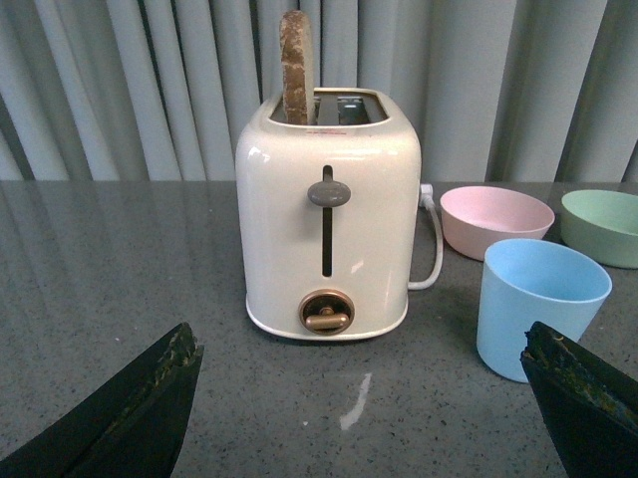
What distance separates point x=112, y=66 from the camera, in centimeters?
approximately 55.5 centimeters
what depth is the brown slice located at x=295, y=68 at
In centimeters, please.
approximately 28.5 centimeters
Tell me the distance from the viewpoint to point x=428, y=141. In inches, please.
approximately 24.1 inches
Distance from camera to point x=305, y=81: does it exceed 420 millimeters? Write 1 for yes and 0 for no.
0
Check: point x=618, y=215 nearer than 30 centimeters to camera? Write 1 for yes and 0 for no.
0
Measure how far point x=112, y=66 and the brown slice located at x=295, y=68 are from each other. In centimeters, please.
approximately 40.5 centimeters
